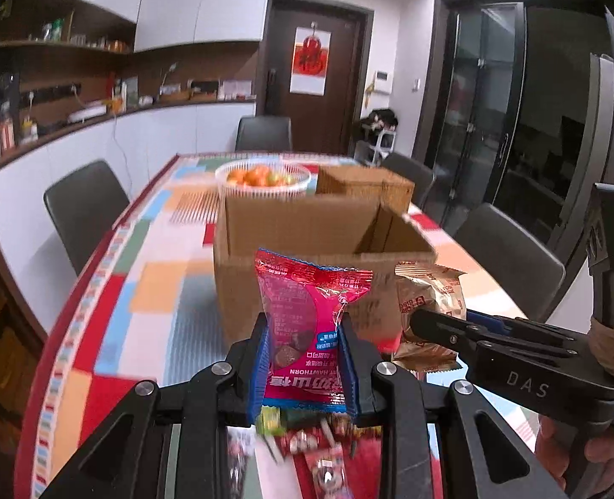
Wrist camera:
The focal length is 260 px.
Seen from the camera, pixel (439, 59) lies at a depth of 1.38 m.
Seen from the camera, pixel (427, 127) lies at a depth of 1.69 m.
Seen from the camera, pixel (356, 75) lies at a depth of 2.01 m.
Seen from the camera, pixel (480, 72) lies at a depth of 1.11 m.
Seen from the camera, pixel (483, 177) lies at a depth of 1.31 m.
Seen from the camera, pixel (366, 317) lies at a depth of 0.28 m.
Straight-line distance, pixel (366, 317) to pixel (439, 59): 2.08 m.
From the viewpoint of this photo, pixel (205, 342) is 0.30 m away.
